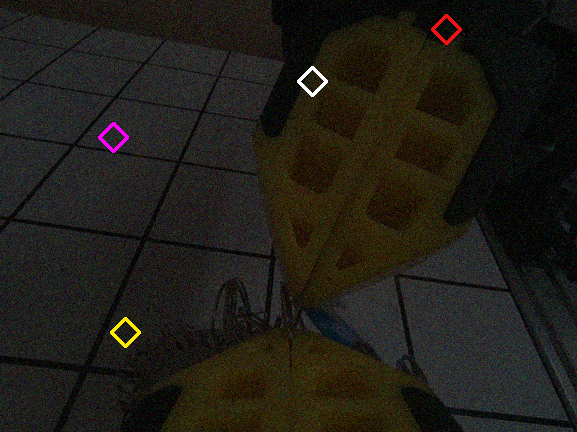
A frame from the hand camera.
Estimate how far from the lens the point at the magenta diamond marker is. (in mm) 355
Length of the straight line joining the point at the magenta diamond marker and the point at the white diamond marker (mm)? 334
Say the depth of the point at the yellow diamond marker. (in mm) 220
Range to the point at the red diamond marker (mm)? 73
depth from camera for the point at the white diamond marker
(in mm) 77
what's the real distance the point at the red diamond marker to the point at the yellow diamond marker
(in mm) 227
